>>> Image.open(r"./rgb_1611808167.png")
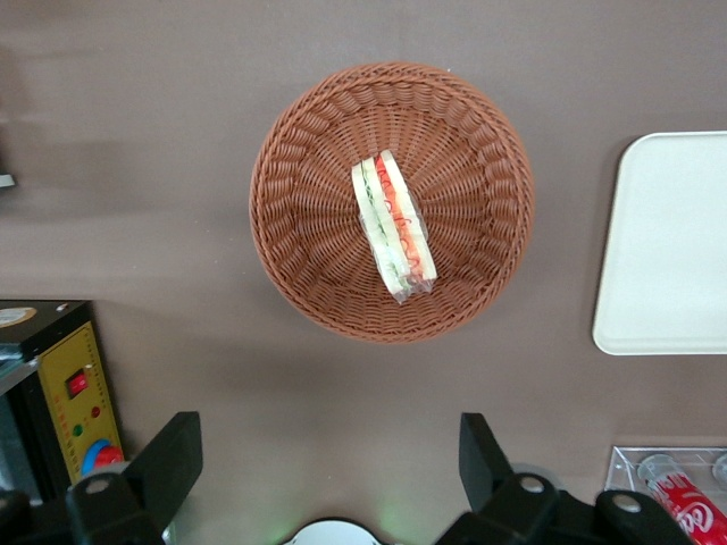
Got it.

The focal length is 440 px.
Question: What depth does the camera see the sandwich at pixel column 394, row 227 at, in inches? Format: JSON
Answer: {"estimate_in": 16.5}

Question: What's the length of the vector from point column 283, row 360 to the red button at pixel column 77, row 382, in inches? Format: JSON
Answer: {"estimate_in": 9.6}

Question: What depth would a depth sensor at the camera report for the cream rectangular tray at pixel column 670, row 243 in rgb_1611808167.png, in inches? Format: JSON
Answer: {"estimate_in": 19.9}

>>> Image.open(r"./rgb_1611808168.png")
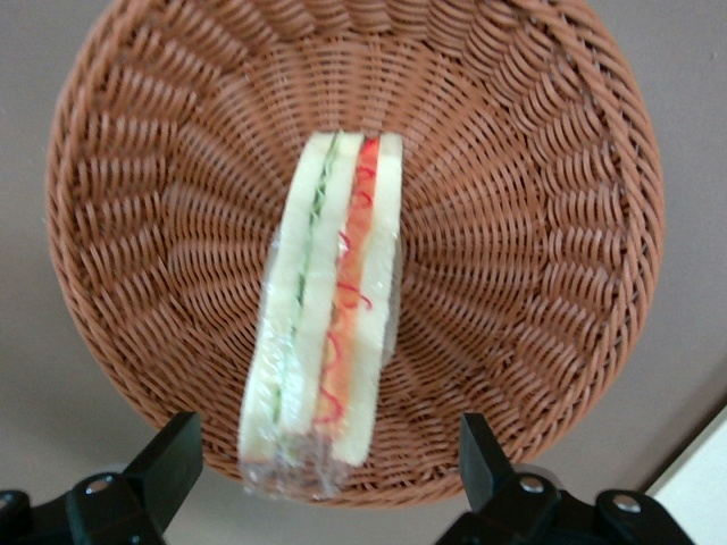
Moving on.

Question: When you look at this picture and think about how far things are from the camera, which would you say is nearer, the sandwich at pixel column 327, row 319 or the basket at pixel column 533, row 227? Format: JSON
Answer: {"estimate": "sandwich"}

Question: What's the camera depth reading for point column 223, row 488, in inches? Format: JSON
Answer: {"estimate_in": 12.8}

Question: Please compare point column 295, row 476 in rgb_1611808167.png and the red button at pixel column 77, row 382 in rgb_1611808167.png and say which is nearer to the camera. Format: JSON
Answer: {"estimate": "red button at pixel column 77, row 382 in rgb_1611808167.png"}

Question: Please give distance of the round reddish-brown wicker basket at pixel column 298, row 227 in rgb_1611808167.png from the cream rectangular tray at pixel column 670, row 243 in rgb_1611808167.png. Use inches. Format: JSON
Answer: {"estimate_in": 16.9}

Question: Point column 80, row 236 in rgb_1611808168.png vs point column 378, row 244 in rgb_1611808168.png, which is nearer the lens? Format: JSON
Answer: {"estimate": "point column 378, row 244 in rgb_1611808168.png"}

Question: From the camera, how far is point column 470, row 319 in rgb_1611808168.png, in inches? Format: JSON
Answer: {"estimate_in": 10.1}

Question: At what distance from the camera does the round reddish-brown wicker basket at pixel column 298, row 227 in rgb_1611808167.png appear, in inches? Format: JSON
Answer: {"estimate_in": 20.0}

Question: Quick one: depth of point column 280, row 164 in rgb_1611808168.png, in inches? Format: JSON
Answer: {"estimate_in": 9.2}

